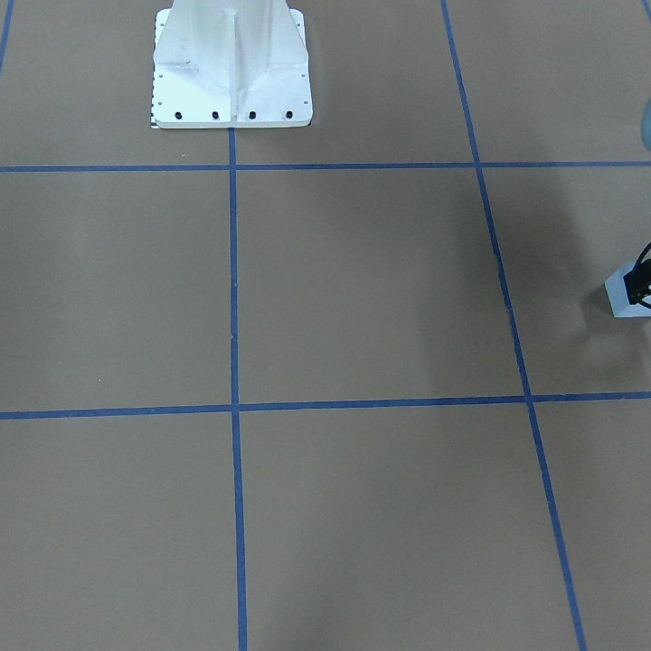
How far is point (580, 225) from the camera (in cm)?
98.3
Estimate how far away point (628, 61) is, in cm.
113.7
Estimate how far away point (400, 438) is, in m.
0.831
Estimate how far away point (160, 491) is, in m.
0.783
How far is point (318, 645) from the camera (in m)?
0.722
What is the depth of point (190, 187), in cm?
97.7
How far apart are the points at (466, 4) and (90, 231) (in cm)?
83.1
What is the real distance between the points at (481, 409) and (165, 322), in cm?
45.3
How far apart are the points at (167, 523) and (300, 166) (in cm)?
58.0
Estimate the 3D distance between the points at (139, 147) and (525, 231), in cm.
62.7
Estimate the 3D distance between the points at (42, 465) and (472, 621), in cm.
56.0
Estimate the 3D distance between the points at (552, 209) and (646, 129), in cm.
25.5
